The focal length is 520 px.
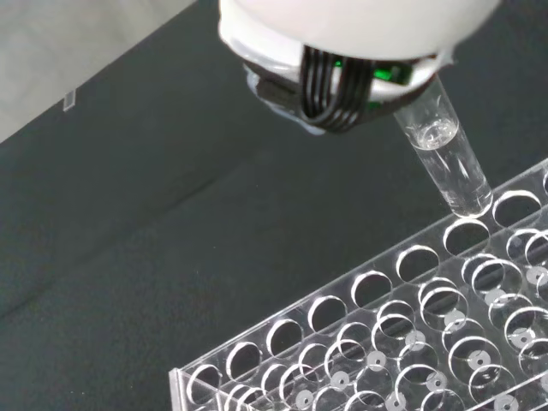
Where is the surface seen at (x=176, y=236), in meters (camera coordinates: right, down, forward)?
(-0.083, 0.025, 0.437)

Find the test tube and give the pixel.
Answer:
(445, 154)

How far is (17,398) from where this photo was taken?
422mm

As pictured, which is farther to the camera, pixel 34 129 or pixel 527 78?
pixel 34 129

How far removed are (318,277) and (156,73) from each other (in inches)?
15.09

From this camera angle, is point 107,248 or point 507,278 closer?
point 507,278

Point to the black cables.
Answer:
(329,90)

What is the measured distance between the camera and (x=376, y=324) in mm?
297

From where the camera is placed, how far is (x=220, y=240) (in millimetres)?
410

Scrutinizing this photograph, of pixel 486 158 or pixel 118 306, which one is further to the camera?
pixel 118 306

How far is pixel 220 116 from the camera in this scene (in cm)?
50.5

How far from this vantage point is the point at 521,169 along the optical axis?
31.7 cm

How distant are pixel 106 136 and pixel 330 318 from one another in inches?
15.13

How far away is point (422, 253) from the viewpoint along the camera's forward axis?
12.36 inches

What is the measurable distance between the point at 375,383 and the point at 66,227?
0.37m

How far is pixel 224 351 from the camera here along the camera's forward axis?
0.27m

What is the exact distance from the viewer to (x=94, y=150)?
23.18 inches

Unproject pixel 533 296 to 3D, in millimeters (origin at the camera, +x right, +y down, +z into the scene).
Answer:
(131, 46, 270)

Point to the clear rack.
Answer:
[386,342]

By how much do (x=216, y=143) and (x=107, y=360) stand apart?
20.8 cm
